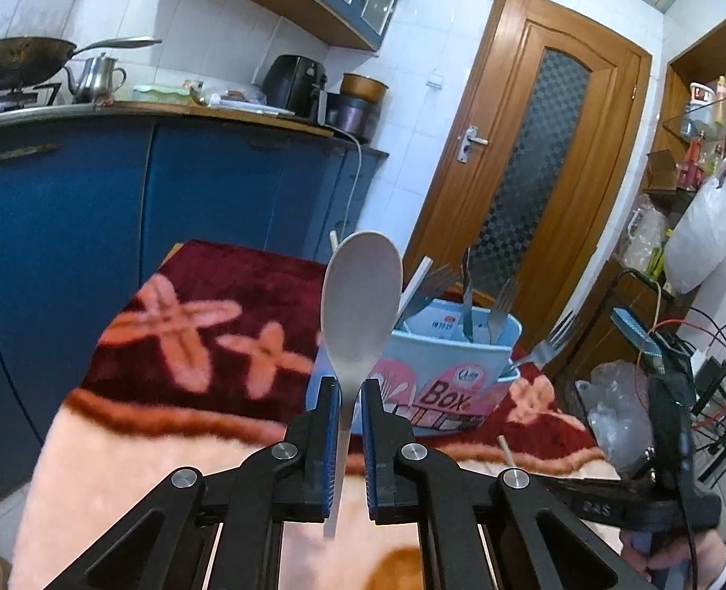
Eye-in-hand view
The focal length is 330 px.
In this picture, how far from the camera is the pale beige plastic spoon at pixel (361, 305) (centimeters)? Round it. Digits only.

12

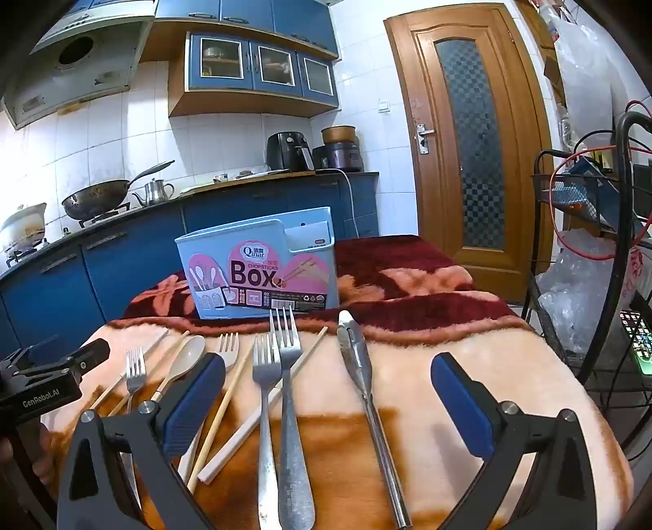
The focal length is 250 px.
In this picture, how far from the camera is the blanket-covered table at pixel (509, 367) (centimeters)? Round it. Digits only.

14

